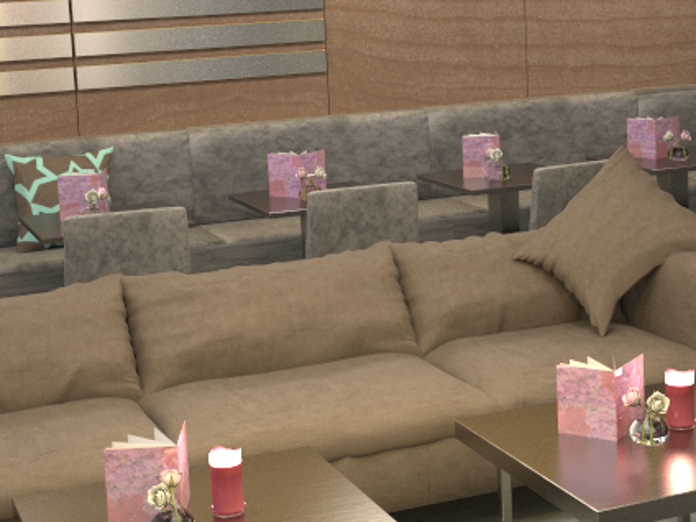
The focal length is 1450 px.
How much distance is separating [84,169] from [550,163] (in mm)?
2094

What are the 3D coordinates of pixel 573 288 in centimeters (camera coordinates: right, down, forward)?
(65, 8, 416)

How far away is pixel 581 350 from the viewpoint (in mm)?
3992

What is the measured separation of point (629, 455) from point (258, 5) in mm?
3390

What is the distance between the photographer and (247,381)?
3.90 m

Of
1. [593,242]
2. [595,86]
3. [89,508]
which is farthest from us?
[595,86]

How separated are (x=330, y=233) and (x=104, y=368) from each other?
1151 mm

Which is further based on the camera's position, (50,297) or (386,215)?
(386,215)

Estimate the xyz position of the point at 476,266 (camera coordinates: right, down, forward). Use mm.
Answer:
(373, 15, 4202)

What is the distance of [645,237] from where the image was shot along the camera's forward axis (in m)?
4.14

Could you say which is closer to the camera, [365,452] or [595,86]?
[365,452]

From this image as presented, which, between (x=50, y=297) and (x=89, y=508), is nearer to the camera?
(x=89, y=508)

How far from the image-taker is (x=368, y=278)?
4.12 meters

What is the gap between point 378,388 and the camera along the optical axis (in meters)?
3.77

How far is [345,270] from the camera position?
13.5 ft

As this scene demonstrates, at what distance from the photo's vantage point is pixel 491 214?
5.59 meters

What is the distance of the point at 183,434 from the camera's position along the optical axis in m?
2.98

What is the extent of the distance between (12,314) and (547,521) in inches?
59.0

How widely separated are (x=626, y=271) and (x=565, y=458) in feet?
3.66

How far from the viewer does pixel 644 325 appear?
4.27 metres

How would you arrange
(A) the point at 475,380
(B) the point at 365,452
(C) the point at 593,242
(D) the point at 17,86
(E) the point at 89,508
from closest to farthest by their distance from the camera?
(E) the point at 89,508 → (B) the point at 365,452 → (A) the point at 475,380 → (C) the point at 593,242 → (D) the point at 17,86

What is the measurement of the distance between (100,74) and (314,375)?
237cm

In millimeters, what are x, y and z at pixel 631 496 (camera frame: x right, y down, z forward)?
(562, 465, 2906)
